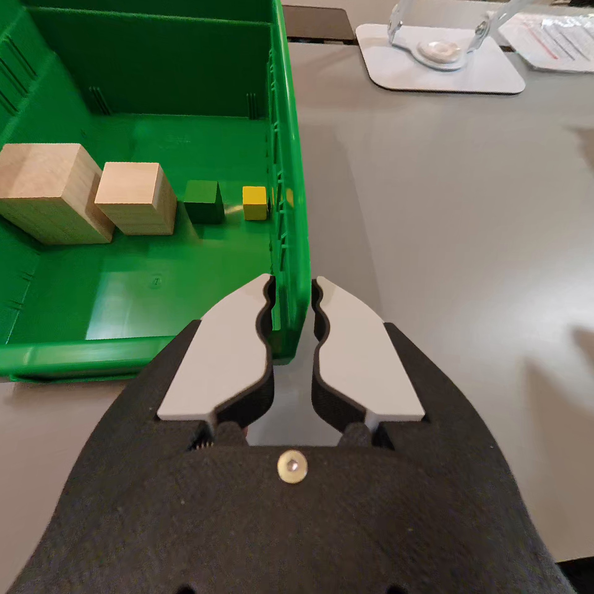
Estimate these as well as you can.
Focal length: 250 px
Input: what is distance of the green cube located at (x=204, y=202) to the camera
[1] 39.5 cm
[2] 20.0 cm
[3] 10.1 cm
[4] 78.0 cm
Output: 2
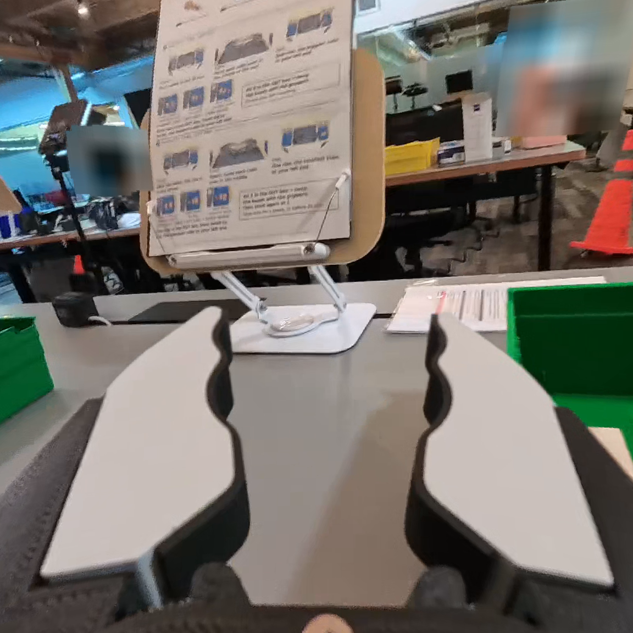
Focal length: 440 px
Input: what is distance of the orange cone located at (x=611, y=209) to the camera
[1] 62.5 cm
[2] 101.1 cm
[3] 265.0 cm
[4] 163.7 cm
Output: 3
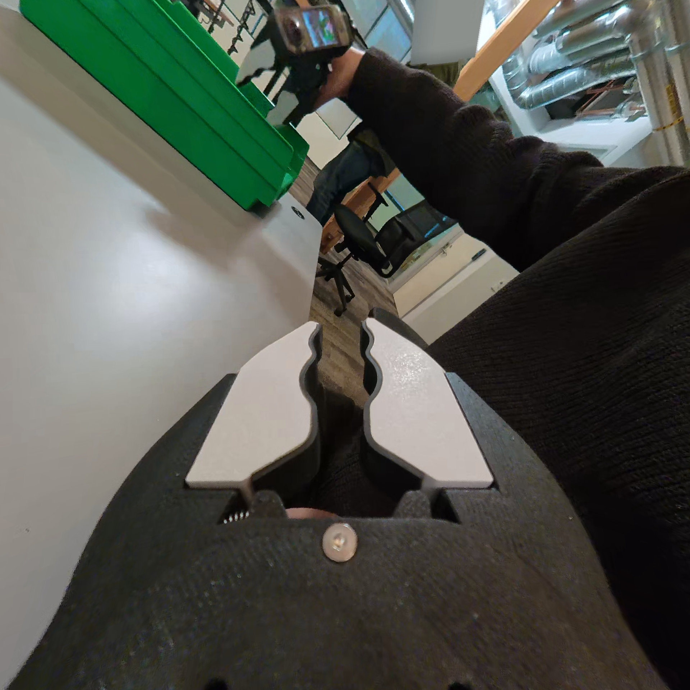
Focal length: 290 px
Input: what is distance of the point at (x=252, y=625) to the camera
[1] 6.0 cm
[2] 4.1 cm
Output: 2
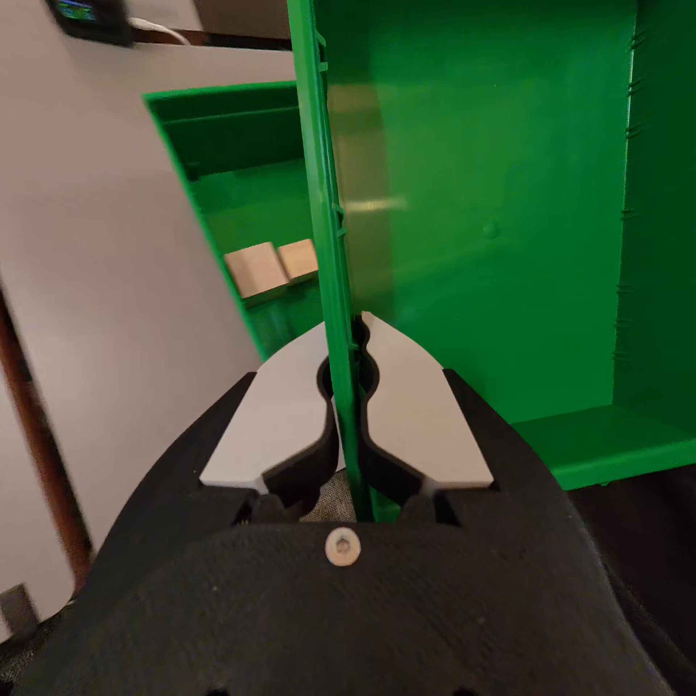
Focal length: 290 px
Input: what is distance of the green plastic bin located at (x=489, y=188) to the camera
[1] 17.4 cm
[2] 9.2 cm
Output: 1
